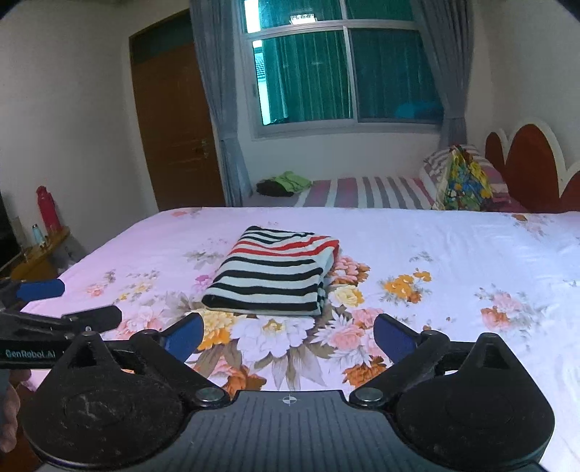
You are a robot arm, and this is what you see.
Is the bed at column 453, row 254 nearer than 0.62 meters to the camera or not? yep
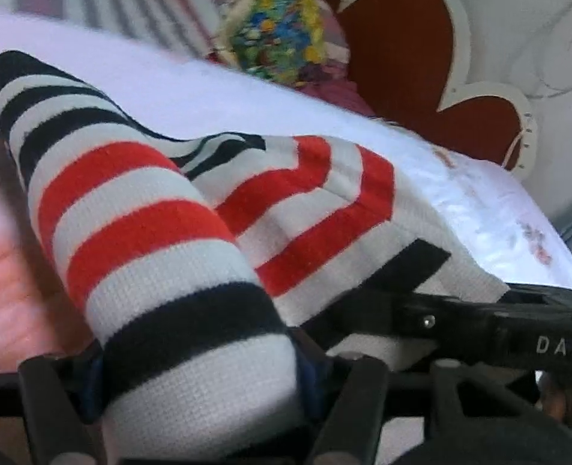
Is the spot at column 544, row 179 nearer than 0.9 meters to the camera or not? nope
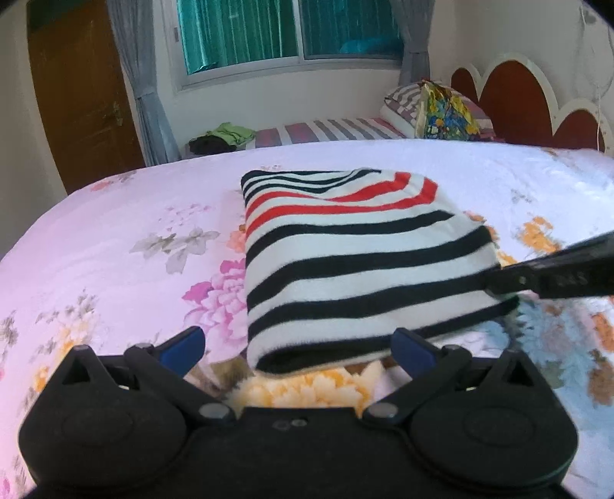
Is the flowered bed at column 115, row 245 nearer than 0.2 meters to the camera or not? nope
